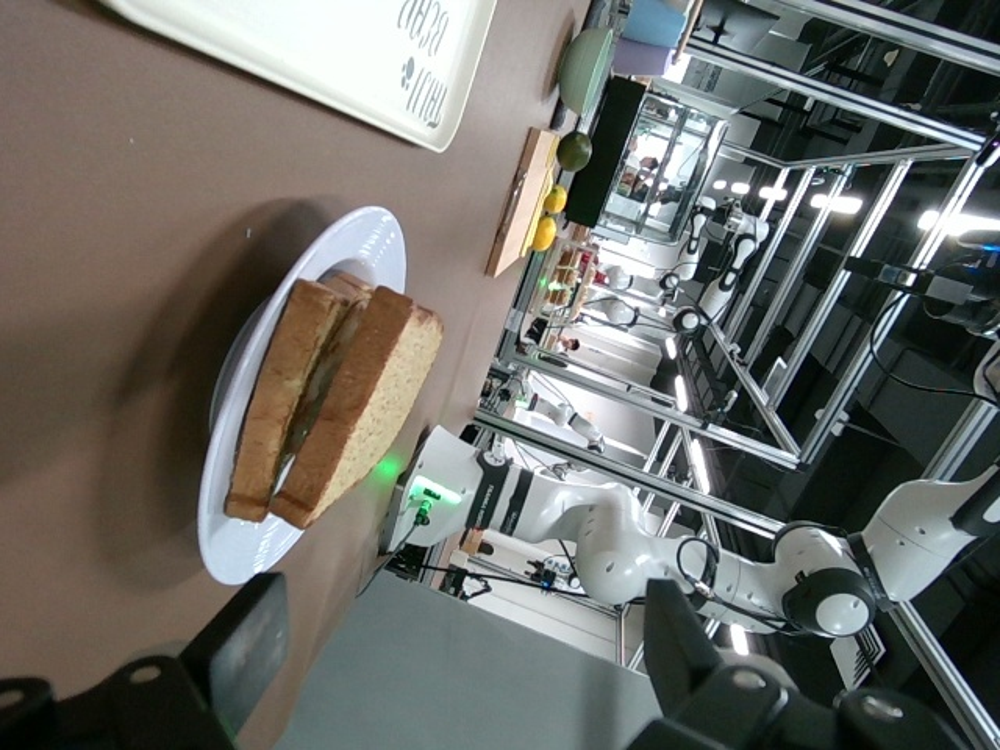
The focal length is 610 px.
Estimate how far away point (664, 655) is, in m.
0.129
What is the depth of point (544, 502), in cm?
94.8
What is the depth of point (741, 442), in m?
2.175
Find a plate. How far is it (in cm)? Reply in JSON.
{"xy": [363, 246], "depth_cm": 32.6}
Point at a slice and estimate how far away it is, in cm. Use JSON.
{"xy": [391, 352], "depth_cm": 26.9}
